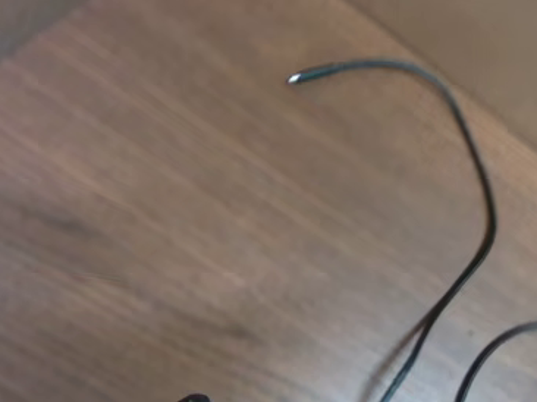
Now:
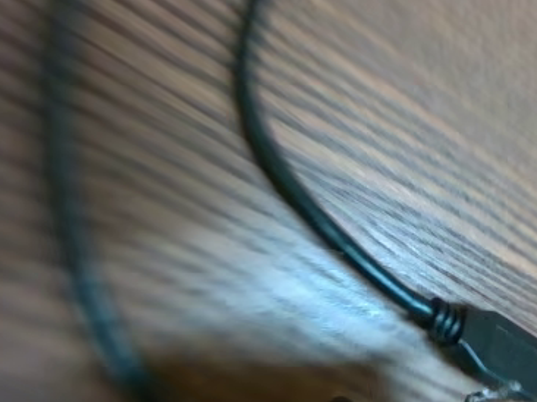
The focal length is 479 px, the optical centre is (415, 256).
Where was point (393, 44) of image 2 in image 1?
out of view
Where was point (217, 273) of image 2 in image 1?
out of view
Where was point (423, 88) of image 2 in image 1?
out of view
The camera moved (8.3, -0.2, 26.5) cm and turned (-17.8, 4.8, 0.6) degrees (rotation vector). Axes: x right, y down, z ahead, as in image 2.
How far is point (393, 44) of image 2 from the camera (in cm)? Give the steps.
Match in image 1: out of view, so can't triangulate
Depth by eye ≈ 11.4 cm
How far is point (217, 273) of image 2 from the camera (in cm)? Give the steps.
Match in image 1: out of view, so can't triangulate
Depth by eye ≈ 9.7 cm
